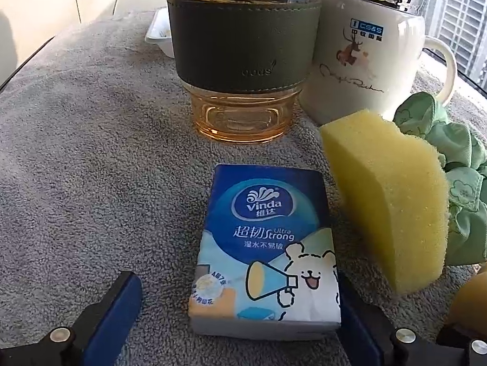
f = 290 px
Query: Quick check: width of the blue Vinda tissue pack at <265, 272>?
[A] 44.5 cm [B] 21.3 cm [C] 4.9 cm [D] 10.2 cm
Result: [C] 4.9 cm
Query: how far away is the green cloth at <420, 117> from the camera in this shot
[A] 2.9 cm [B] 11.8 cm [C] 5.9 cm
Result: [B] 11.8 cm
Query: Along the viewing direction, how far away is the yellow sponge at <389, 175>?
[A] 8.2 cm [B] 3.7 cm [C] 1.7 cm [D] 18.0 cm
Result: [A] 8.2 cm
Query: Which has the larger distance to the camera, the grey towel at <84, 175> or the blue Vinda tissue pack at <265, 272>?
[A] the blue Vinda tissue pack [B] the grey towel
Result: [B] the grey towel
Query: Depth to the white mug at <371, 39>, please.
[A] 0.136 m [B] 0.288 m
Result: [A] 0.136 m
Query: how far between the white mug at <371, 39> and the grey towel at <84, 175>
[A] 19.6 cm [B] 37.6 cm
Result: [A] 19.6 cm
